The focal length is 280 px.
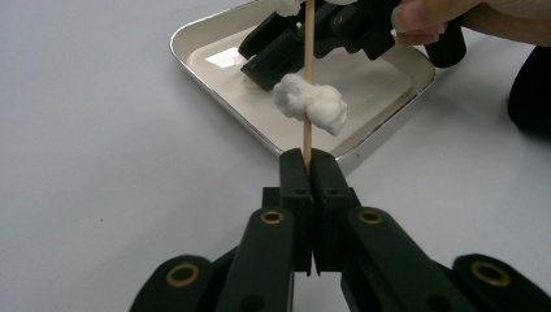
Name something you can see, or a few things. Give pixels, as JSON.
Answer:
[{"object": "thin wooden skewer", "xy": [309, 72]}]

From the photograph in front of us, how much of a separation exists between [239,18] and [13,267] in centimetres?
21.0

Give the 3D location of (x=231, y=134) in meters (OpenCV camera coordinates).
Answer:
(-0.027, -0.013, 0.173)

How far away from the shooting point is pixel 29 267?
120 millimetres

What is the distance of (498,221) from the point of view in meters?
0.155

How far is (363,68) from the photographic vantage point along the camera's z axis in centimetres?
22.1

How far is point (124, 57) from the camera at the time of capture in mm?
206

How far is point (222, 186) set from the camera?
0.152 meters

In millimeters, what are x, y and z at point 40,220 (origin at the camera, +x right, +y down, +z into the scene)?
(-111, 30, 132)

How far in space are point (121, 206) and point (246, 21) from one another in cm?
17.4

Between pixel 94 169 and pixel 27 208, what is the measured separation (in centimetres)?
3.2

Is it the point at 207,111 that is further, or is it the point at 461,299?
the point at 207,111

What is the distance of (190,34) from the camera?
0.206 m

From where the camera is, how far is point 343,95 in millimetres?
201

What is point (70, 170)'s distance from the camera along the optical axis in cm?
14.9

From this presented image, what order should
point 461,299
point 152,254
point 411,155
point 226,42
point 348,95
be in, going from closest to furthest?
1. point 461,299
2. point 152,254
3. point 411,155
4. point 348,95
5. point 226,42

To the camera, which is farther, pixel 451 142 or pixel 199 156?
pixel 451 142

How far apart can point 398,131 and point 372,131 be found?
4.0 centimetres
